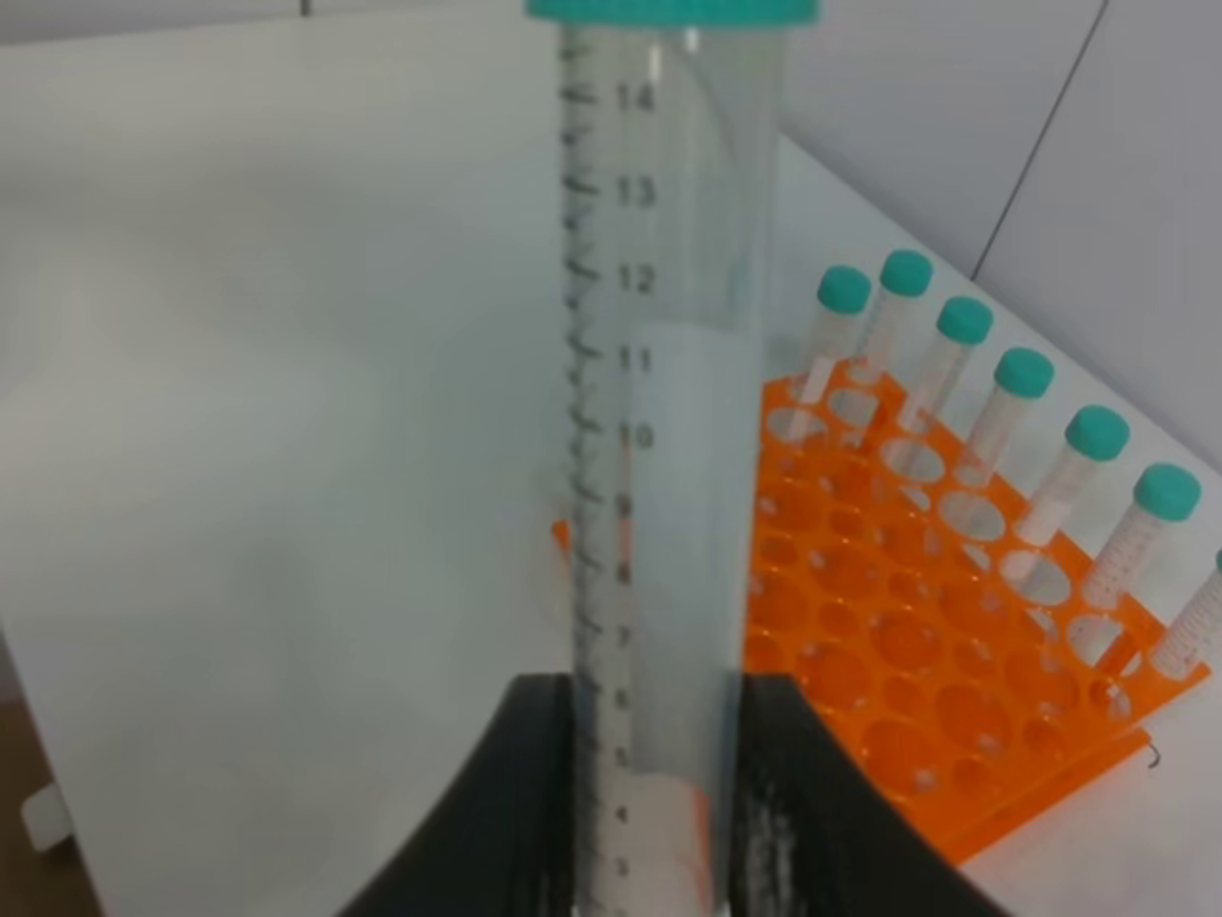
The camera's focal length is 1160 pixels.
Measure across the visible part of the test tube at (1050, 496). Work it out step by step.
True span ≈ 7.9 cm
Edges: (1002, 562), (1114, 411)
Apparent span = sqrt((1114 - 1002)^2 + (562 - 411)^2) = 188 px
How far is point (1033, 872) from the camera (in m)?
0.108
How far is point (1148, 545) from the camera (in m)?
0.442
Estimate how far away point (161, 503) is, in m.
0.475
